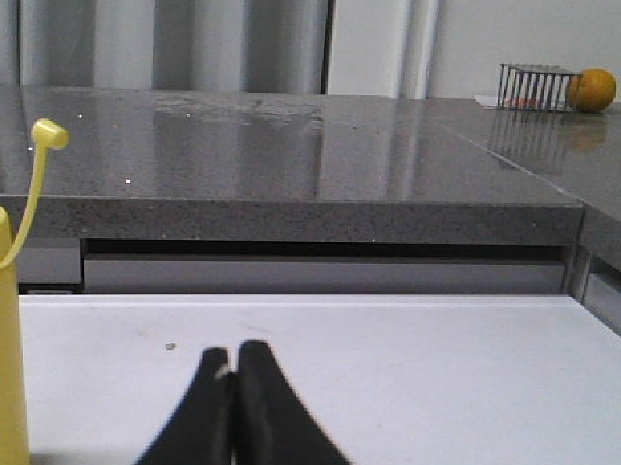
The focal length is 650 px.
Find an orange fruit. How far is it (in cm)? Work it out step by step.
Position in the image: (591, 92)
Opposite edges: (591, 69), (591, 111)
Size in the image = 111 − 69 = 42 px
Real size ≈ 6.7 cm
Depth = focal length × real size / size in the image = 650 × 6.7 / 42 = 103.7 cm
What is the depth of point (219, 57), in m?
1.16
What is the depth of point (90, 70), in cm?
116.3
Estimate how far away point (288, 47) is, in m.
1.18
